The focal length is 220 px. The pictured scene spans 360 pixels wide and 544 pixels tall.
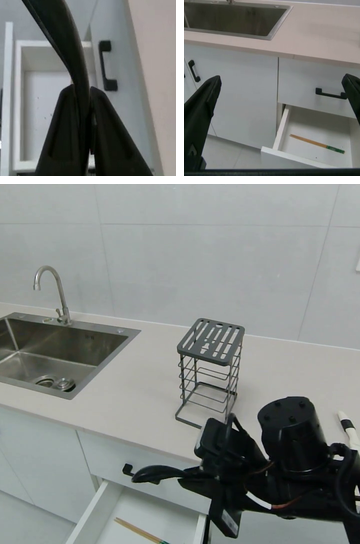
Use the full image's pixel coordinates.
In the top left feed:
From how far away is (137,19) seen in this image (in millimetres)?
281

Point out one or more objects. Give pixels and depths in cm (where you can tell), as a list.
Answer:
- spoon (55,25)
- drawer (9,93): 47.0 cm

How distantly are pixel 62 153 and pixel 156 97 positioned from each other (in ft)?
0.595

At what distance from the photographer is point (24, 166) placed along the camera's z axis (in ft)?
1.476

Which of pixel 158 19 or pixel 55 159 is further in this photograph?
pixel 158 19

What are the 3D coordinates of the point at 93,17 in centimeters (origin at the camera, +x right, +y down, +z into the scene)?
(1.2, -17.3, 55.9)

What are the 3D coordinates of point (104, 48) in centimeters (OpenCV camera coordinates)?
(3.0, -7.4, 42.5)

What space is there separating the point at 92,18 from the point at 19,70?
0.746ft

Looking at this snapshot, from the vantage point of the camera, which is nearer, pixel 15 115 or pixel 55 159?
pixel 55 159

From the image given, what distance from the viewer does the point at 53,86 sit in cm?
66.8

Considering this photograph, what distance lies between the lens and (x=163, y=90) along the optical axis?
0.247 metres

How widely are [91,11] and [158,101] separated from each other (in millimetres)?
409

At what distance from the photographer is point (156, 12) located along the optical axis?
291mm

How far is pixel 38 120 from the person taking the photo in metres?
0.628

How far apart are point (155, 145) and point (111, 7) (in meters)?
0.291

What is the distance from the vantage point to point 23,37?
111.1cm

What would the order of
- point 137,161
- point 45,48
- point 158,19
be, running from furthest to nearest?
point 45,48 > point 158,19 > point 137,161

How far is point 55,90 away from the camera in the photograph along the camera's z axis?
66.5cm
